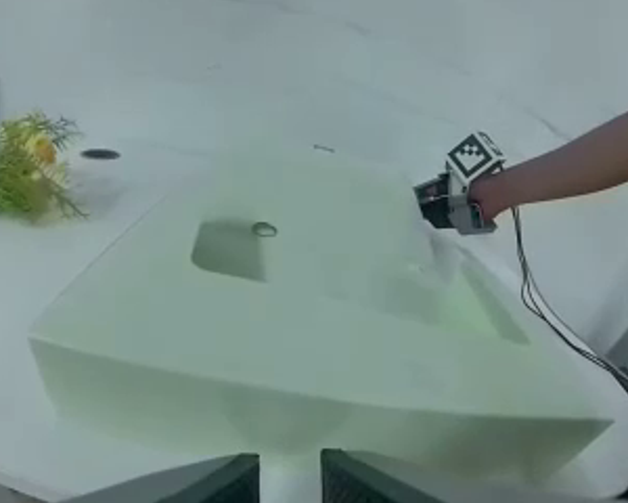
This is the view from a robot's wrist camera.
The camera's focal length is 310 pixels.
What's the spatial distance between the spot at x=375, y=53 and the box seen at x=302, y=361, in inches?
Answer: 24.2
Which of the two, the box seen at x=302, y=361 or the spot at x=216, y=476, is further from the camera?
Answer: box seen at x=302, y=361
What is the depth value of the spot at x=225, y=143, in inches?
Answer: 24.2
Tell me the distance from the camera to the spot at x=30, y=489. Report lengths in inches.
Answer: 3.3
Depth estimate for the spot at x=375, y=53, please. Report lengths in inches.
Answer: 21.9
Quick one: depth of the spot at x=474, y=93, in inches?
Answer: 23.4
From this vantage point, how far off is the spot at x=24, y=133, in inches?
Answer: 9.5
